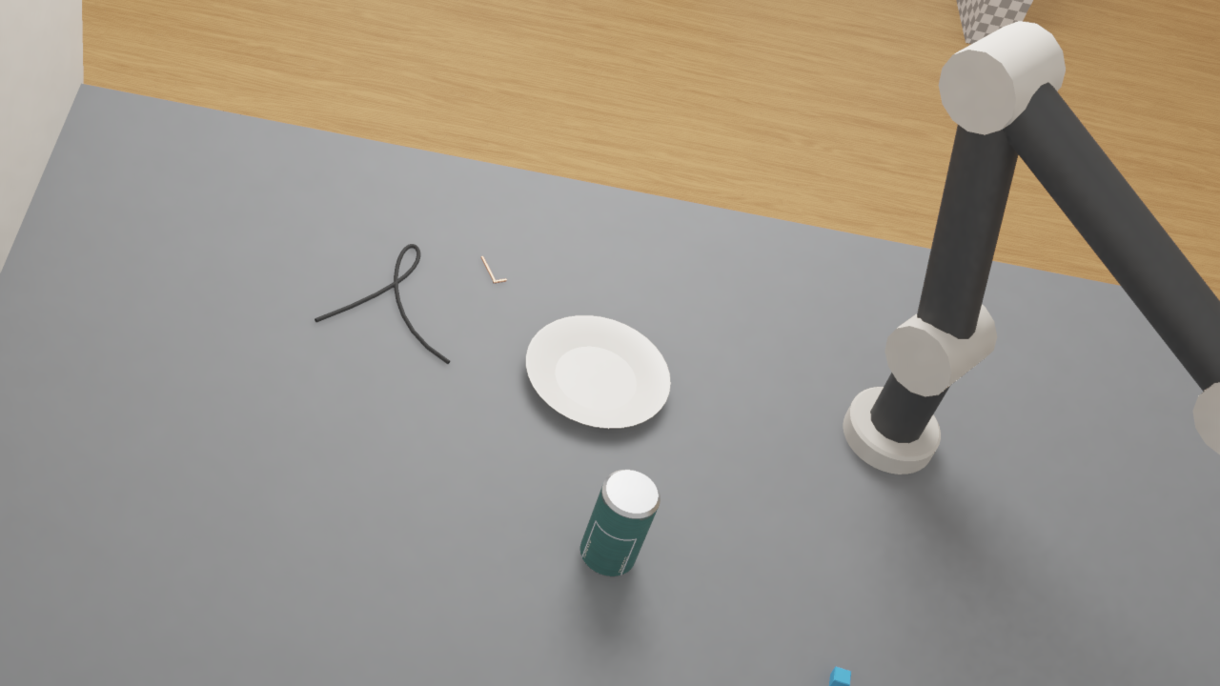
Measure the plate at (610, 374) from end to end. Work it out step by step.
Physical size ≈ 18.4 cm
Edges: (527, 354), (669, 389)
Size in pixels = √((669 − 527)² + (389 − 354)²) = 146 px
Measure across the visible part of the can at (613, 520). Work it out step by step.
Physical size ≈ 6.4 cm
Edges: (592, 512), (646, 534)
Size in pixels = √((646 − 592)² + (534 − 512)²) = 58 px
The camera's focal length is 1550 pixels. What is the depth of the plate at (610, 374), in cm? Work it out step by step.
Distance = focal length × physical size ÷ size in pixels = 1550 × 18.4 ÷ 146 = 195.3 cm
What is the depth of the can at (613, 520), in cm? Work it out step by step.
Distance = focal length × physical size ÷ size in pixels = 1550 × 6.4 ÷ 58 = 171.0 cm
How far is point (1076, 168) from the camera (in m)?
1.63
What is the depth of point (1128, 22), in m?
4.47
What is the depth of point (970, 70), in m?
1.62
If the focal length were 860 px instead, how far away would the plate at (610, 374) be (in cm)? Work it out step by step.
Distance = focal length × physical size ÷ size in pixels = 860 × 18.4 ÷ 146 = 108.4 cm
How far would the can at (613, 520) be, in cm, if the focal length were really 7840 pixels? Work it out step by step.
Distance = focal length × physical size ÷ size in pixels = 7840 × 6.4 ÷ 58 = 865.1 cm
